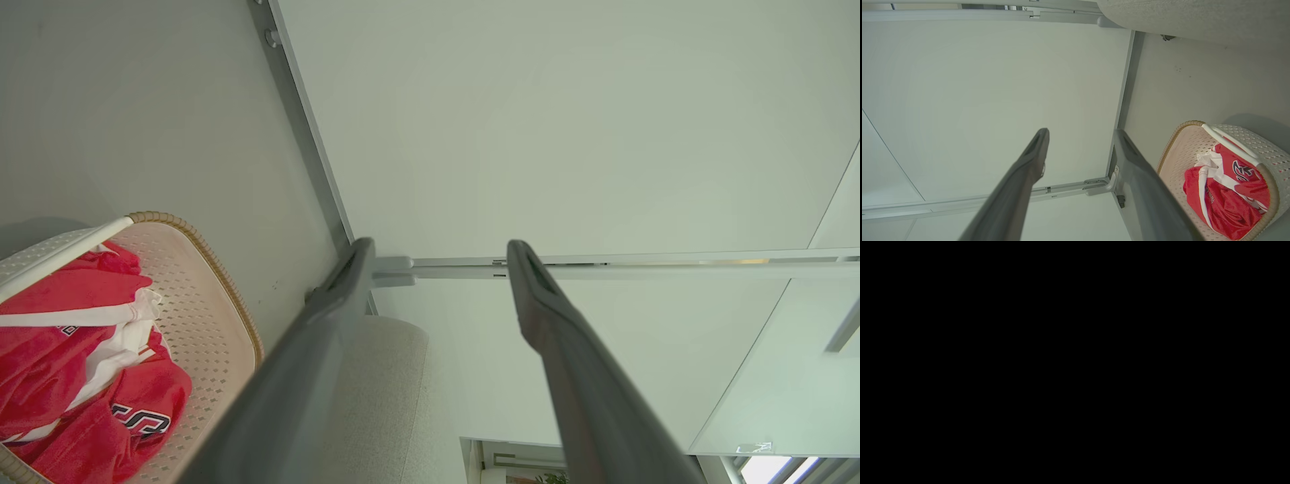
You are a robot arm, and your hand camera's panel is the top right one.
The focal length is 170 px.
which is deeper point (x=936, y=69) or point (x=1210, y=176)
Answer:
point (x=936, y=69)
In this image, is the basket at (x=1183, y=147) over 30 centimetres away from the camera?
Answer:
Yes
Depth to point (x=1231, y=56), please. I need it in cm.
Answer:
39.9
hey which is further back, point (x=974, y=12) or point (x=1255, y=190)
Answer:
point (x=974, y=12)
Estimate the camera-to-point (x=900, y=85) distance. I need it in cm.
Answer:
64.4
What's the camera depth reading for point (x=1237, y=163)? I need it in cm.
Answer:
31.1
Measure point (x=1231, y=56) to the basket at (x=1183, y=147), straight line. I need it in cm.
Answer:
26.1
